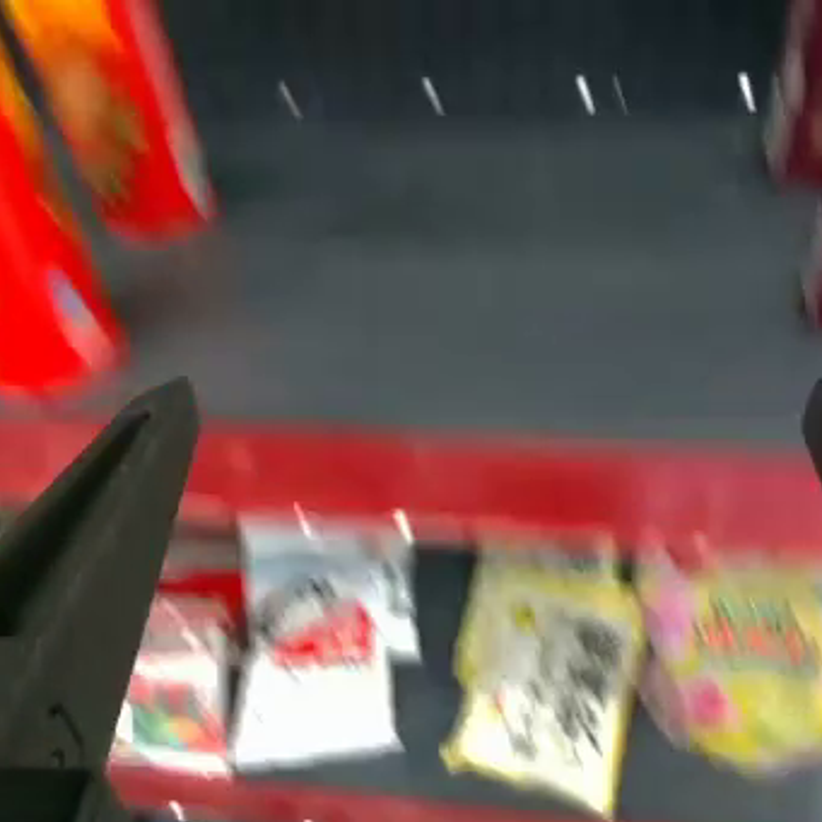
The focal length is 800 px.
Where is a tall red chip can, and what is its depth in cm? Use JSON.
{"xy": [92, 39], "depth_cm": 37.8}
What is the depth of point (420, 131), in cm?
53.8
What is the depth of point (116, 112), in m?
0.404
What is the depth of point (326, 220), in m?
0.459
